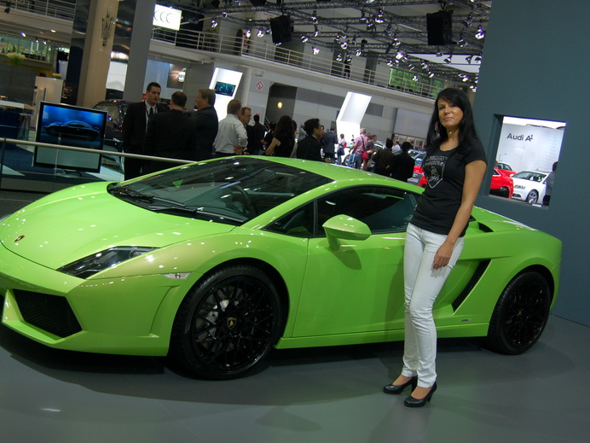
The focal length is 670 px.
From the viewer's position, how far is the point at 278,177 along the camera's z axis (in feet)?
12.8

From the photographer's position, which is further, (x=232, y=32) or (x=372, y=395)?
(x=232, y=32)

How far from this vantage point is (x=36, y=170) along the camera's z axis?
5310 millimetres

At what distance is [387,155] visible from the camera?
1054 cm

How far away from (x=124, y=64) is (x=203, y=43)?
15.4 m

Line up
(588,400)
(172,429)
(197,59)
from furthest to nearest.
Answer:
(197,59) > (588,400) > (172,429)

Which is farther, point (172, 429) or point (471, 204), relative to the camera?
point (471, 204)

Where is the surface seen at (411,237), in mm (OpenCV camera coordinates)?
(621, 86, 3570)

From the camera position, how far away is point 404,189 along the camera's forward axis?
4.16m

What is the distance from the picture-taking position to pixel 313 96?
104 feet

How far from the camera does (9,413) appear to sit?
8.68ft

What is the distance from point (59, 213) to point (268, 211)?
112cm

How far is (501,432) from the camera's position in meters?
3.43

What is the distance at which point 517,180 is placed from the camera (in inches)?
273

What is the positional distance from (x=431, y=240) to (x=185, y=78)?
1125 inches

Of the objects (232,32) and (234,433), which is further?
(232,32)

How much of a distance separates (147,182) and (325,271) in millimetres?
1334

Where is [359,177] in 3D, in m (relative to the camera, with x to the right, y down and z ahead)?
(0.39, -0.27, 4.01)

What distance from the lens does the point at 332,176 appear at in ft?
12.9

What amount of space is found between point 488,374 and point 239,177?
80.5 inches

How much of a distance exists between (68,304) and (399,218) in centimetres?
201

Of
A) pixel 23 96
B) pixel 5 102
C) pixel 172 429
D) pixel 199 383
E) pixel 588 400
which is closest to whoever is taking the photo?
pixel 172 429

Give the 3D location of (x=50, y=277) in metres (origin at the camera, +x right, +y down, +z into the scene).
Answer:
(-1.08, 0.25, 2.94)
